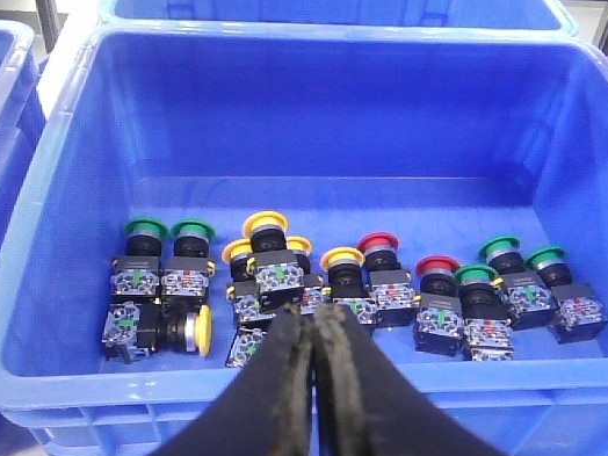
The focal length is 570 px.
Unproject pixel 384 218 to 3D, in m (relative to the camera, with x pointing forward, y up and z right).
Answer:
(0.553, 0.009, 0.079)

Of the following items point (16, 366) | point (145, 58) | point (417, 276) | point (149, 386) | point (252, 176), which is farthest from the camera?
point (252, 176)

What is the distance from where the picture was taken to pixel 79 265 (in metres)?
0.384

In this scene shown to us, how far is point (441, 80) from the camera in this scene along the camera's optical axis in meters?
0.505

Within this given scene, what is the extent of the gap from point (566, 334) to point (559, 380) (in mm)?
206

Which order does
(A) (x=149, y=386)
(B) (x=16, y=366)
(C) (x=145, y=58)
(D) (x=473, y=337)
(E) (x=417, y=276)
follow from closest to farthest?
(A) (x=149, y=386), (B) (x=16, y=366), (D) (x=473, y=337), (C) (x=145, y=58), (E) (x=417, y=276)

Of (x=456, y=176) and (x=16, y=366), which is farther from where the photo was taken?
(x=456, y=176)

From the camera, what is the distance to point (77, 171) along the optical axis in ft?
1.252

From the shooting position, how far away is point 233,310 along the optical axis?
459mm

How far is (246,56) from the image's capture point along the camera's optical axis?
1.556 feet

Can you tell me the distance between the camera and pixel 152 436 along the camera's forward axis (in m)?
0.295

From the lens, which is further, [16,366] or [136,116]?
[136,116]

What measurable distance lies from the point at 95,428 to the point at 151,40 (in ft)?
1.008

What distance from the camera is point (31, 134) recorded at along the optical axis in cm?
43.4

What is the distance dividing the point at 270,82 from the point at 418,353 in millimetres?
260

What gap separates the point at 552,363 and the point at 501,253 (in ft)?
0.746

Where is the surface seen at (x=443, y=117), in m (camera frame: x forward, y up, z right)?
(0.537, 0.105, 0.133)

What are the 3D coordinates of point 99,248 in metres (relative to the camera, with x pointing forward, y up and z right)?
(0.429, -0.015, -0.153)

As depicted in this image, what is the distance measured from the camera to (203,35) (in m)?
0.459

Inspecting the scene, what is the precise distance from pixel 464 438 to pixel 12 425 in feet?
1.293

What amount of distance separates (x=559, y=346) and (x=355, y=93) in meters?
0.275

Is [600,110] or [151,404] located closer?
[151,404]

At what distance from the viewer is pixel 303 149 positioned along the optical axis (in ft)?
1.819
